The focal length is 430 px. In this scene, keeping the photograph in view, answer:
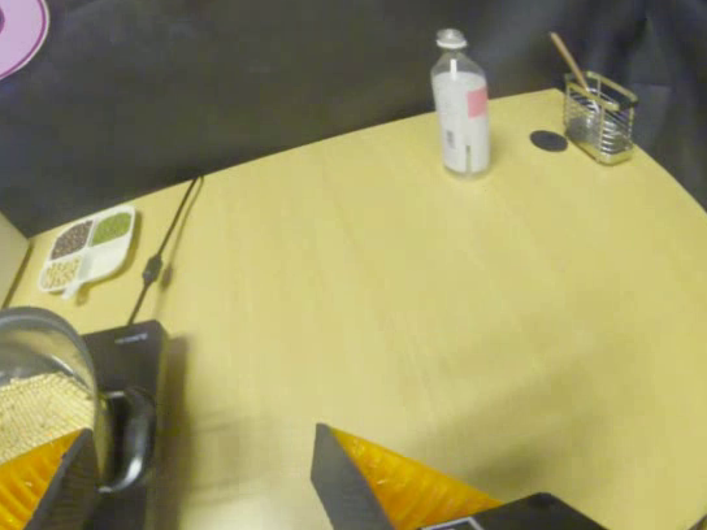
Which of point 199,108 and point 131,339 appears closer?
point 131,339

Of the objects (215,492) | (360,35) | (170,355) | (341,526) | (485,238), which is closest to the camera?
(341,526)

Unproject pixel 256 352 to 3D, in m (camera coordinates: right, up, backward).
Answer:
(-0.087, -0.092, -0.369)

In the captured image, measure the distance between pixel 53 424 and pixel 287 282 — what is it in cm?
27.6

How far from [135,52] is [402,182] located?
0.388 m

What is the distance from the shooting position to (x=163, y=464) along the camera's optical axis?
292 millimetres

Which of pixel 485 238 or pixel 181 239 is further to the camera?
pixel 181 239

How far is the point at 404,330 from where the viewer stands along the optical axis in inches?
14.41

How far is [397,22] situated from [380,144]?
0.204 metres

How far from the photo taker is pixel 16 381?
0.918 feet

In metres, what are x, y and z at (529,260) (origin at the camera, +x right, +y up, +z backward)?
(0.182, 0.005, -0.397)

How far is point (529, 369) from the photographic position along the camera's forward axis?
0.320 meters

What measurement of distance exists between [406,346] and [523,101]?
52.0 cm

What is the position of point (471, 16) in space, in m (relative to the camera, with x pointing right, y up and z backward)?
(0.214, 0.394, -0.493)

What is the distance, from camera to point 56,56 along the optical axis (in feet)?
1.216

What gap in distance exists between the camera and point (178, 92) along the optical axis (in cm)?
47.9

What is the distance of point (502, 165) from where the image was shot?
50.5cm

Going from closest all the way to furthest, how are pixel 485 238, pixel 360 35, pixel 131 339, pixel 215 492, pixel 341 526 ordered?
pixel 341 526, pixel 215 492, pixel 131 339, pixel 485 238, pixel 360 35

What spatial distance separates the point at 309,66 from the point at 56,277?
479mm

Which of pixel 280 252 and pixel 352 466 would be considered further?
pixel 280 252

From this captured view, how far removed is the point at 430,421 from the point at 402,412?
2.5 centimetres

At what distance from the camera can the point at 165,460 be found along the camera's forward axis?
29.4cm

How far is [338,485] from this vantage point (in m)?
0.119
